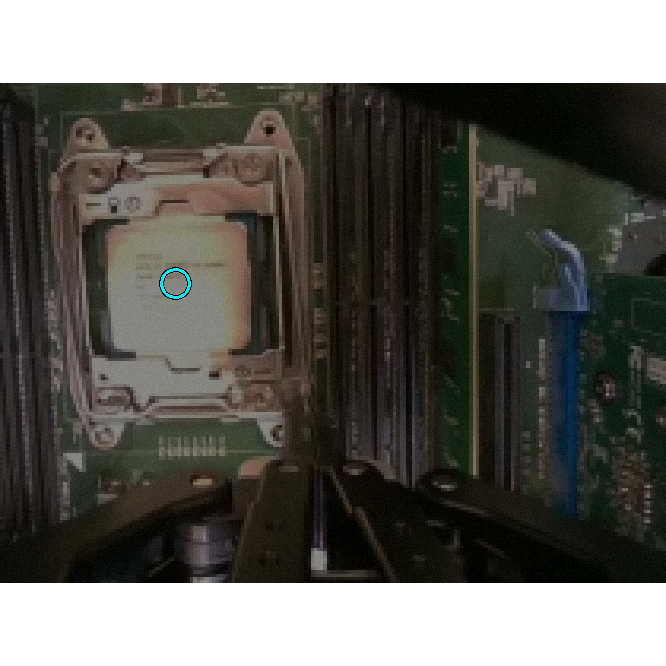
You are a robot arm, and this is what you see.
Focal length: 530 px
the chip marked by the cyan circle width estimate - 42 mm.
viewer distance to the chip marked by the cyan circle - 155 mm.
